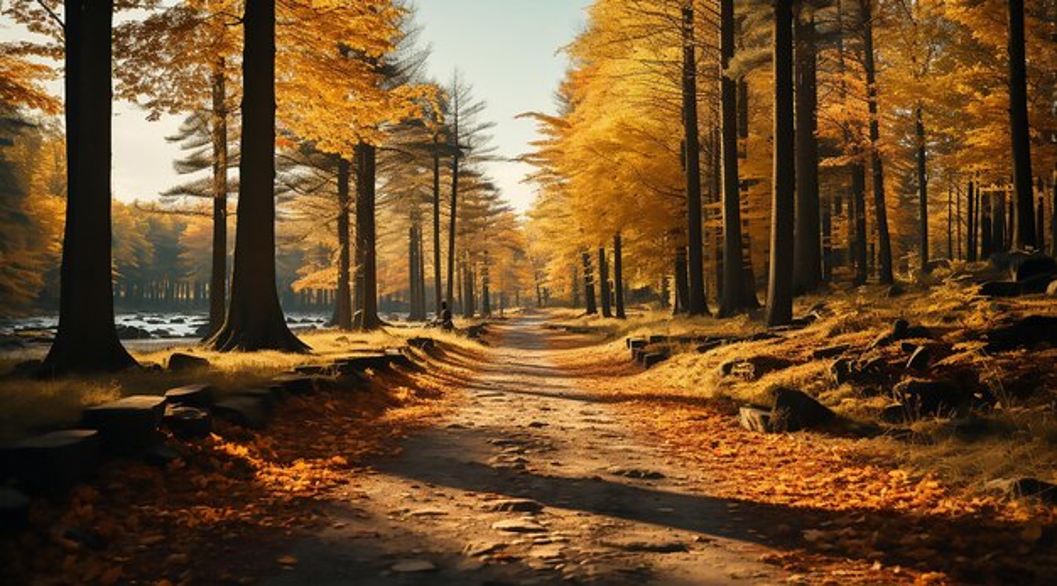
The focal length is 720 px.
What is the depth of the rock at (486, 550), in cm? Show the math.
Edge pixels: (465, 551), (507, 545)
Physical span ≈ 24.8 cm
Span in pixels = √((507 − 465)² + (551 − 545)²) = 42 px
Depth = focal length × physical span ÷ span in pixels = 720 × 24.8 ÷ 42 = 425.1 cm
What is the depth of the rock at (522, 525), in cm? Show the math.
Edge pixels: (491, 526), (545, 526)
Physical span ≈ 35.6 cm
Span in pixels = 545 − 491 = 54 px
Depth = focal length × physical span ÷ span in pixels = 720 × 35.6 ÷ 54 = 474.7 cm
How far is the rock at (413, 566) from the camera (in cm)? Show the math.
Edge pixels: (390, 568), (436, 566)
Physical span ≈ 25.1 cm
Span in pixels = √((436 − 390)² + (568 − 566)²) = 46 px
Depth = focal length × physical span ÷ span in pixels = 720 × 25.1 ÷ 46 = 392.9 cm
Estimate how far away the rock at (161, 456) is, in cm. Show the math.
Edge pixels: (144, 453), (184, 461)
Physical span ≈ 30.5 cm
Span in pixels = √((184 − 144)² + (461 − 453)²) = 41 px
Depth = focal length × physical span ÷ span in pixels = 720 × 30.5 ÷ 41 = 535.6 cm
